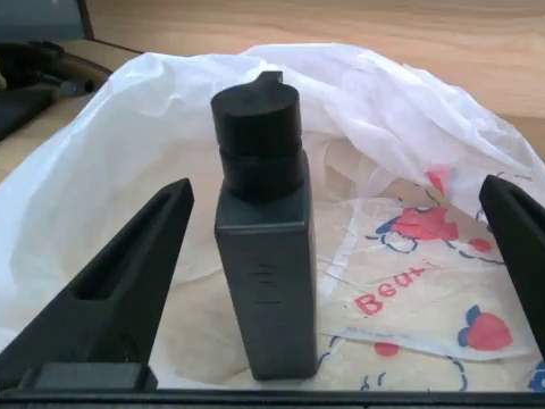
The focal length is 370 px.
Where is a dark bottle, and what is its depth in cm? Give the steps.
Pixel: (263, 217)
Edges: (214, 229), (312, 223)
Size in the image = √((312 - 214)² + (229 - 223)²) = 98 px
True size ≈ 3.4 cm
Distance = focal length · true size / size in the image = 370 · 3.4 / 98 = 12.8 cm
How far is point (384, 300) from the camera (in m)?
0.221
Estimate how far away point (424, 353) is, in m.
0.192
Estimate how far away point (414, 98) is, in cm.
25.9
